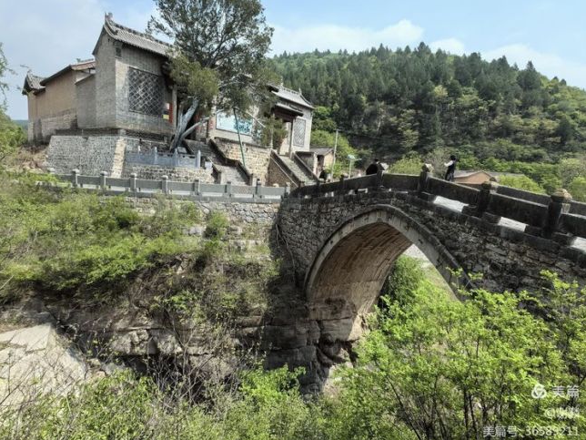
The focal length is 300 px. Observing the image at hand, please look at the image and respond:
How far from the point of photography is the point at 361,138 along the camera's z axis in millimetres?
61200

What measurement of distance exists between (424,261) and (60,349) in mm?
19688

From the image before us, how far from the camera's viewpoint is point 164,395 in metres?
6.96

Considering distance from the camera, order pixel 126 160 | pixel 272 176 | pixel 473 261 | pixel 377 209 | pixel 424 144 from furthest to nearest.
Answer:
pixel 424 144 → pixel 272 176 → pixel 126 160 → pixel 377 209 → pixel 473 261

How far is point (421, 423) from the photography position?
17.8 feet

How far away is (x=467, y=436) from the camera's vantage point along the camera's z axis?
456 cm

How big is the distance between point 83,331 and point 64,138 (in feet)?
41.7

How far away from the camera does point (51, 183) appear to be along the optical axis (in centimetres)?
1237

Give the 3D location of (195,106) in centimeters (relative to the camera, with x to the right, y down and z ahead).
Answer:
(-536, -624, 1670)

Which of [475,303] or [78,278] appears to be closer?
[475,303]

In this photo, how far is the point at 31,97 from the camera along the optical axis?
83.4 feet

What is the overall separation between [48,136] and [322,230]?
22517mm

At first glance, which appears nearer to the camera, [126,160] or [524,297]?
[524,297]

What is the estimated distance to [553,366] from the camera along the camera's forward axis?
12.9 feet

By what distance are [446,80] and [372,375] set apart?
227 feet

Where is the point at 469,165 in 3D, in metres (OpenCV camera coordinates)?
(26.92, -8.30, 46.11)

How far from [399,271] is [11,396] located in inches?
610

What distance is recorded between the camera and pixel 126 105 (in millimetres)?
17338

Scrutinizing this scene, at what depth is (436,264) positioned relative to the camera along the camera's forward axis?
7.60 meters

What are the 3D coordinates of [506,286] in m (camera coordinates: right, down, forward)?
(4.36, 1.36, 6.19)

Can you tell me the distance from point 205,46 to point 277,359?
54.2 feet

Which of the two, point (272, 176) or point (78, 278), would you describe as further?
point (272, 176)

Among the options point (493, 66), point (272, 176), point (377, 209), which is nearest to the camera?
point (377, 209)
